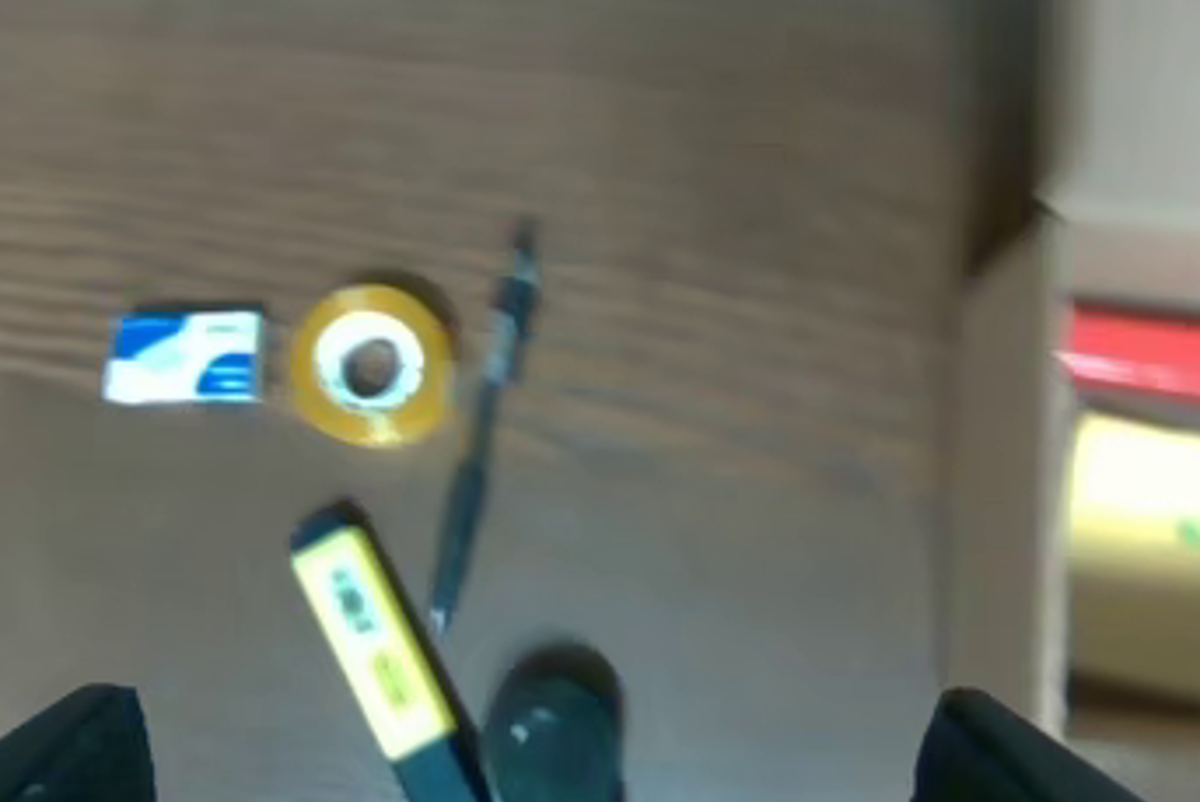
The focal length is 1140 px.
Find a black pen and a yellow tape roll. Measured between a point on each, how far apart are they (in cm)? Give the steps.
Black pen: at (519, 288), depth ≈ 40.4 cm
Yellow tape roll: at (369, 351), depth ≈ 41.0 cm
Offset across the image ≈ 5.9 cm
Depth offset = 41.0 - 40.4 = 0.6 cm
Straight-line distance = √(offset across the image² + depth offset²) = √(5.9² + 0.6²) = 5.9 cm
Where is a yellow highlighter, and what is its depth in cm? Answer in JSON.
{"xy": [418, 726], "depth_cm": 37.2}
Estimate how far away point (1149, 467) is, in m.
0.367
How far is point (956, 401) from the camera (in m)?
0.384
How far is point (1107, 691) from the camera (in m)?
0.359
